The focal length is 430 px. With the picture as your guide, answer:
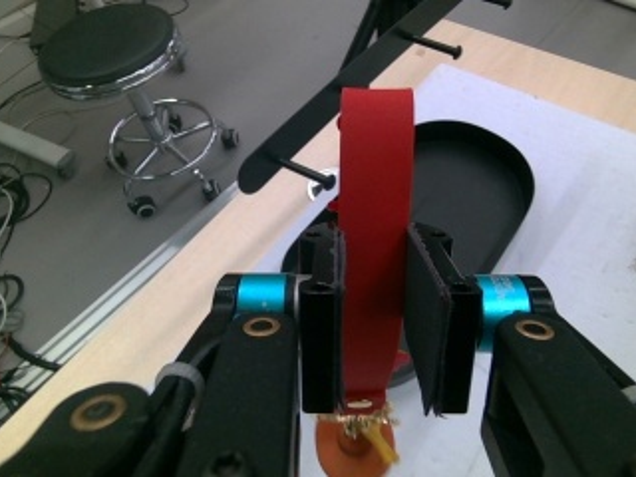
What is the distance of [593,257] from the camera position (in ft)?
1.26

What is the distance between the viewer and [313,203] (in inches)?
18.29

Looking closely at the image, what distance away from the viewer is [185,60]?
1.65 meters

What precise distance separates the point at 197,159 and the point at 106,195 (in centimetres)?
35.3

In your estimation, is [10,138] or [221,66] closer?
[10,138]

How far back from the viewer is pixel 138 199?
48.71 inches

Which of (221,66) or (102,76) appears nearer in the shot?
(102,76)

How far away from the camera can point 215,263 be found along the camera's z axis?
0.44m

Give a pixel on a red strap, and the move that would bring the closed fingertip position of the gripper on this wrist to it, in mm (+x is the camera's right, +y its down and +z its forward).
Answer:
[374, 247], offset (0, -5, -16)

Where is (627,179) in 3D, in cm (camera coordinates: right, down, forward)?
(31.4, -5.9, 42.6)

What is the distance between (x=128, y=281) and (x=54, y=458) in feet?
3.96

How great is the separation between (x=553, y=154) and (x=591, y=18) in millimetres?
1580

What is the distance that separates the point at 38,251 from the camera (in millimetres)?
1232

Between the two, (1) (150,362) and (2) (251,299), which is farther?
(1) (150,362)

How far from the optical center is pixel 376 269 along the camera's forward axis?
0.322 feet

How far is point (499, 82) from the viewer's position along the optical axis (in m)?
0.54

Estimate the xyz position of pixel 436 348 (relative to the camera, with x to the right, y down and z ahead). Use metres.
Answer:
(0.021, 0.019, 0.074)

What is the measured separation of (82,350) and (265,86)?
129.7 centimetres
